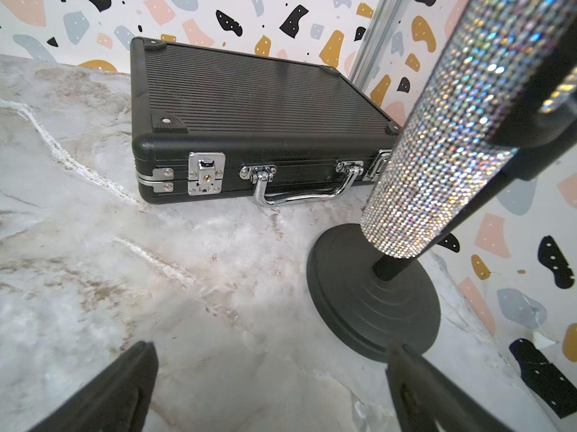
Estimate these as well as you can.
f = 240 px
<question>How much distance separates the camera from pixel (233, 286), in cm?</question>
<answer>18.0</answer>
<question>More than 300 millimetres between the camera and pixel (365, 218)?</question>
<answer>No</answer>
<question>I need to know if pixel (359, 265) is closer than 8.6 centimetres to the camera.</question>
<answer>No</answer>
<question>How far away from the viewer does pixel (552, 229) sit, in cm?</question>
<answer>24.1</answer>
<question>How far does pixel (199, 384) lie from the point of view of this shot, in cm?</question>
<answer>13.7</answer>
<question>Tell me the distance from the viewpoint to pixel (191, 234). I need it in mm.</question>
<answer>197</answer>
